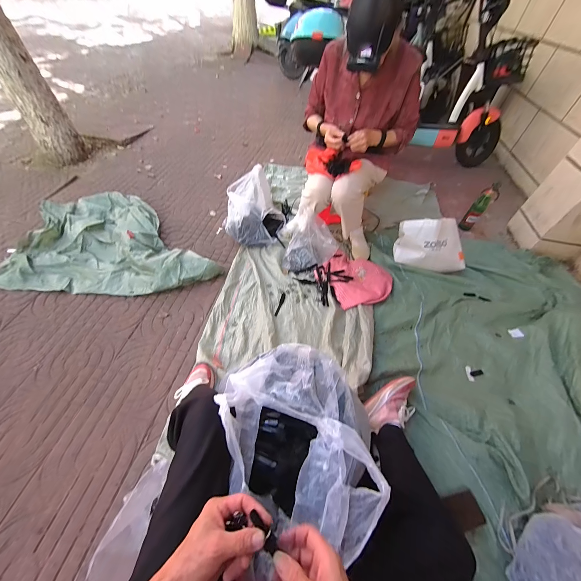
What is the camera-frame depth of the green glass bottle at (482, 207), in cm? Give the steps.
Edges: (500, 183), (460, 229)
True span across the line of sight ~ 34.7 cm
Span in the image = sqrt((500 - 460)**2 + (229 - 183)**2) = 61 px
Focal length ~ 260 px
Depth = focal length * true span / span in the image = 260 * 34.7 / 61 = 147.9 cm
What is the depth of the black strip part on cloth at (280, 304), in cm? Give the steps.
Edges: (284, 292), (276, 316)
True span across the line of sight ~ 11.5 cm
Span in the image = sqrt((284 - 276)**2 + (316 - 292)**2) = 25 px
Depth = focal length * true span / span in the image = 260 * 11.5 / 25 = 119.6 cm
